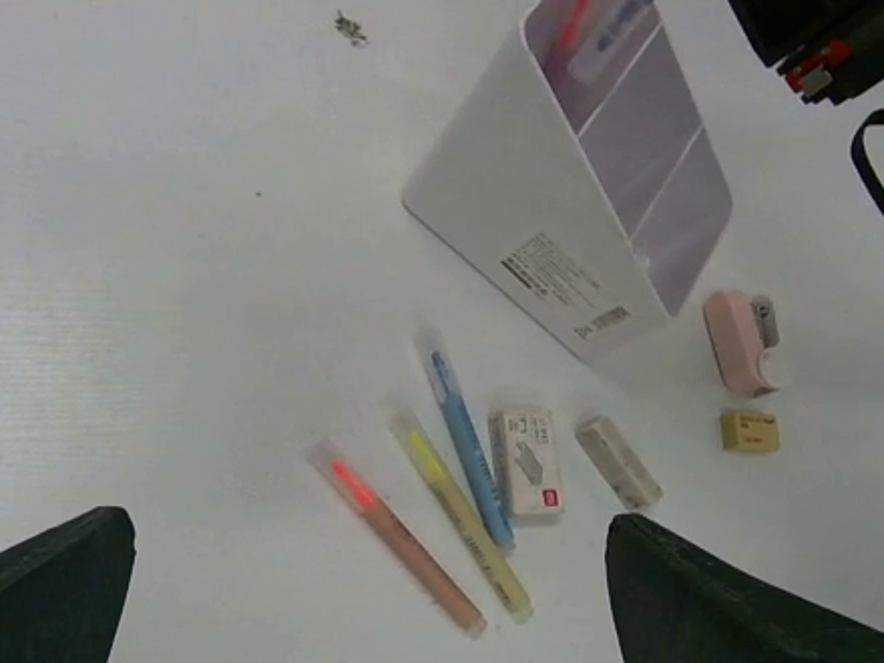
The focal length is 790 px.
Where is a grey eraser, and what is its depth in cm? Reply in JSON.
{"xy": [617, 461], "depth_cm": 41.0}
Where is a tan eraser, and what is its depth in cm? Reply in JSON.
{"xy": [748, 430], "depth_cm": 45.6}
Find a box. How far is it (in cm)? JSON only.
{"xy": [531, 224], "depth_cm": 37.5}
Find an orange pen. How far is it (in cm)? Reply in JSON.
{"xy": [400, 539], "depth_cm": 36.8}
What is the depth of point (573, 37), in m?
0.375
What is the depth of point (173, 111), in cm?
38.4
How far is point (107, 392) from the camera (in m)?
0.340
